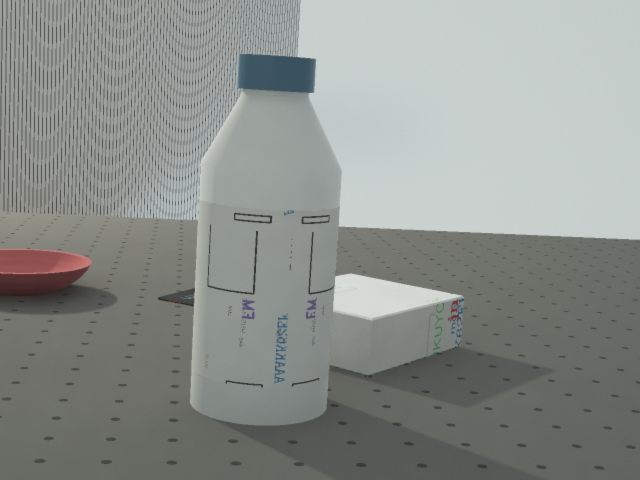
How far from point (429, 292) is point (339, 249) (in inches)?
11.62

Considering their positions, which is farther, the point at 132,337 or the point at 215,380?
the point at 132,337

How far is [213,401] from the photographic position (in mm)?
391

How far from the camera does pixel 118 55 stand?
192.37 inches

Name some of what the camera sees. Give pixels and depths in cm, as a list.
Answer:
- bottle (266, 253): 37.7 cm

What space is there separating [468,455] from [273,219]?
11.2 cm

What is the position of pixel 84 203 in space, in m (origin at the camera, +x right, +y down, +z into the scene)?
(-1.122, -0.174, 4.846)

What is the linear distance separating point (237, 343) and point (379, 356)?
102 mm

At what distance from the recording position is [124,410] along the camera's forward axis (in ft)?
1.294

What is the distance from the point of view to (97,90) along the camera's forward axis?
15.792 ft

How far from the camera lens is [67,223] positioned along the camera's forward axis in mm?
864

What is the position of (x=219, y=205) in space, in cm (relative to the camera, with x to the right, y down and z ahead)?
(-3.8, -1.3, 38.0)

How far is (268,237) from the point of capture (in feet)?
1.233

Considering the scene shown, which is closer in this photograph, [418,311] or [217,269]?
[217,269]

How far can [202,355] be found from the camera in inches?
15.50

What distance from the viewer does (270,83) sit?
14.97 inches

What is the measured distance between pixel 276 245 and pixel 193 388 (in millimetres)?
71

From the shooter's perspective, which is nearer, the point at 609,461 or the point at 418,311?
the point at 609,461
